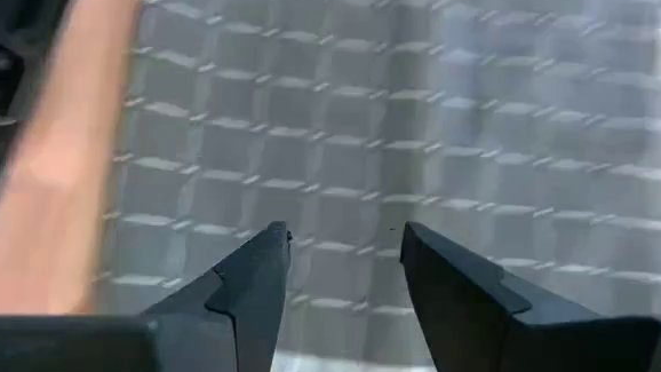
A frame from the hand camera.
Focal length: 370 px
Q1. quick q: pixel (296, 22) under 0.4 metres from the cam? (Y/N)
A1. Y.

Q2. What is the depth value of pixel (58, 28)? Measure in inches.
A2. Roughly 8.5 inches.

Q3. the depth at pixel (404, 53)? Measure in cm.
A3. The camera is 23.3 centimetres from pixel (404, 53).

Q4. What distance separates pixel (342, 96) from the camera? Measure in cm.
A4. Roughly 22.6 centimetres.

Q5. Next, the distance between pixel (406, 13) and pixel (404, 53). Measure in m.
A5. About 0.028 metres apart.

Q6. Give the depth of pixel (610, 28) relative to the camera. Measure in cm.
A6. Somewhere near 24.7 centimetres.

